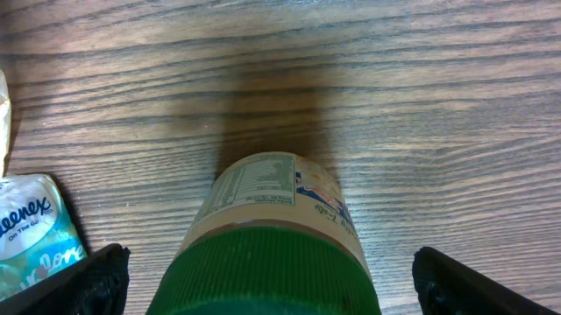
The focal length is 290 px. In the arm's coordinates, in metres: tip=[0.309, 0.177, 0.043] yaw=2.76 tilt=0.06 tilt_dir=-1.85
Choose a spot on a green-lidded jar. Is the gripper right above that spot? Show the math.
Green-lidded jar: at (269, 259)
Going straight down, the gripper lands at: (278, 190)
Offset right in the picture ≈ -0.002 m
Offset up in the picture ≈ 0.021 m, ignoring height (the point only appears below the landing spot because of the viewpoint)
Picture right, in the arm's axes = (cos(yaw), sin(yaw)) = (cos(2.76), sin(2.76)) = (-0.928, 0.372)
Picture up, in the arm's axes = (-sin(yaw), cos(yaw)) = (-0.372, -0.928)
Move = offset right · picture right + offset up · picture up = -0.002 · (-0.928, 0.372) + 0.021 · (-0.372, -0.928) = (-0.006, -0.020) m
Target = tip + move = (0.309, 0.177) + (-0.006, -0.020) = (0.303, 0.157) m
Length of the move = √((-0.006)² + (-0.020)²) = 0.021 m
Lined up (within 0.02 m)? 0.021 ≥ 0.02, so no
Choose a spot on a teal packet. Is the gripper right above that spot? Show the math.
Teal packet: at (41, 248)
Going straight down, the gripper lands at: (278, 190)
Offset right in the picture ≈ -0.109 m
Offset up in the picture ≈ -0.020 m
Picture right, in the arm's axes = (cos(yaw), sin(yaw)) = (cos(2.76), sin(2.76)) = (-0.928, 0.372)
Picture up, in the arm's axes = (-sin(yaw), cos(yaw)) = (-0.372, -0.928)
Move = offset right · picture right + offset up · picture up = -0.109 · (-0.928, 0.372) + (-0.020) · (-0.372, -0.928) = (0.109, -0.022) m
Target = tip + move = (0.309, 0.177) + (0.109, -0.022) = (0.418, 0.155) m
Length of the move = √(0.109² + (-0.022)²) = 0.111 m
Lined up (within 0.02 m)? 0.111 ≥ 0.02, so no
